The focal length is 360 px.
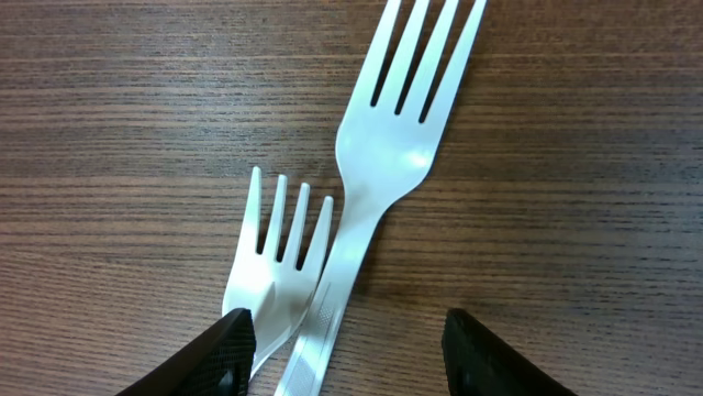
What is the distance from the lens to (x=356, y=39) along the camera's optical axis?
0.101 metres

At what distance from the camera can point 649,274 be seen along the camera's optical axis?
0.333ft

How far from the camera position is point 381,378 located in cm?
11.4

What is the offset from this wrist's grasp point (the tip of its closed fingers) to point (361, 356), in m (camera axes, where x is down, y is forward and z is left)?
(0.016, 0.018, -0.004)

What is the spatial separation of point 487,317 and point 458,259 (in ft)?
0.066

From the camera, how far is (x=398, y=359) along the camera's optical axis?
0.112 meters

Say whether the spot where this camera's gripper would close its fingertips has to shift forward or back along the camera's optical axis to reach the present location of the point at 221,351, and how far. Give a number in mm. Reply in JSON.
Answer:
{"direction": "back", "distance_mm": 22}

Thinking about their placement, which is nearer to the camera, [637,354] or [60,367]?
[637,354]

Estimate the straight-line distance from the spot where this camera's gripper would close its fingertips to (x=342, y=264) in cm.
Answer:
1.9

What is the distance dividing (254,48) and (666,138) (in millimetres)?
118

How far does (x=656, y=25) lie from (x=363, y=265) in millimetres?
102

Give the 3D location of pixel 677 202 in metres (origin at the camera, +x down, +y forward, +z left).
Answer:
(0.001, 0.098, -0.090)

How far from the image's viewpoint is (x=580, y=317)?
0.344 ft

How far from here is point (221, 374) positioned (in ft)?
0.241

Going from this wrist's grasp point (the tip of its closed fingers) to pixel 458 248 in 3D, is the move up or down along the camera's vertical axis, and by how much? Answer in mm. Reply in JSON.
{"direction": "up", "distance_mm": 19}

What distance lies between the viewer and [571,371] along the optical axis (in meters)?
0.108

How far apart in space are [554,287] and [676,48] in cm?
7.1

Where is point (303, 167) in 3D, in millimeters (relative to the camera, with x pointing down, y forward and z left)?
(-9, 107, 15)

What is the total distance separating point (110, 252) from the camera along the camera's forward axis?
117 mm

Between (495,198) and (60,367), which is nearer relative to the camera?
(495,198)

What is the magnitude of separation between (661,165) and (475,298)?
63 millimetres

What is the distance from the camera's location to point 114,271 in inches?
4.64

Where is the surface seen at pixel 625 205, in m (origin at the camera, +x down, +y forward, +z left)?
(0.002, 0.099, -0.077)

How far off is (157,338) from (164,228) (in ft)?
0.126
